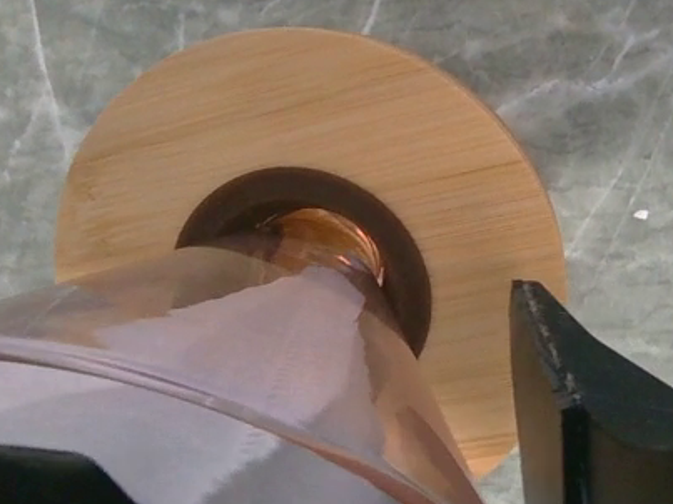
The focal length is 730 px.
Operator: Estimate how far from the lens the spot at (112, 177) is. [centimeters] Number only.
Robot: 17.2
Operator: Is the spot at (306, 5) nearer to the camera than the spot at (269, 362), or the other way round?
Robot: spot at (269, 362)
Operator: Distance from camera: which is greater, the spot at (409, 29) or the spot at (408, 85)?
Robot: spot at (409, 29)
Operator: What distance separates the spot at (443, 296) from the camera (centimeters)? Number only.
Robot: 15.9
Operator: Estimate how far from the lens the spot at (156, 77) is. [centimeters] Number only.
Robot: 16.2
